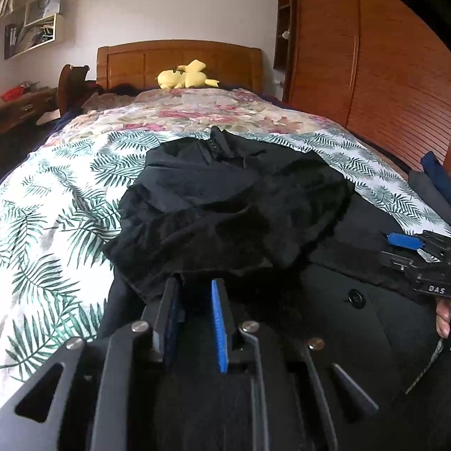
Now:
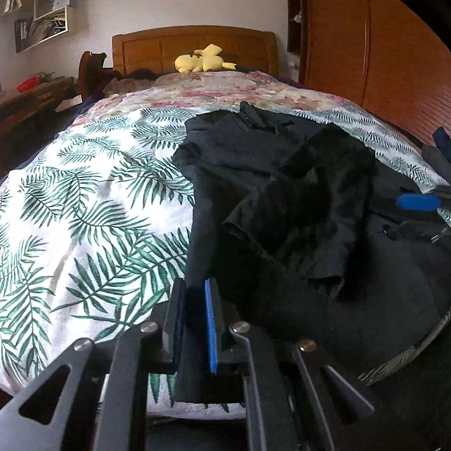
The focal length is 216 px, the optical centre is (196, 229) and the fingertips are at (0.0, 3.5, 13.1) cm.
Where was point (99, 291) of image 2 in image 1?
[31, 358]
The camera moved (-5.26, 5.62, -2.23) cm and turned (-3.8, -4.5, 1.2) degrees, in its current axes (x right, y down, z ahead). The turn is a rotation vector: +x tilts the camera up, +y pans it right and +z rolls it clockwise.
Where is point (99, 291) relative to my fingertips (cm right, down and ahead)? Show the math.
Same point in image 1: (31, 358)
Lens distortion: too large to triangulate
Estimated depth ≈ 16.3 cm
Right of the camera ≈ -8.2 cm
Down from the camera ≈ 5.2 cm
Offset = (right, down, depth) − fingertips = (-8.2, 5.2, 16.3) − (0.0, 3.5, 13.1) = (-8.2, 1.7, 3.2) cm
Is that point where the fingertips would close? no
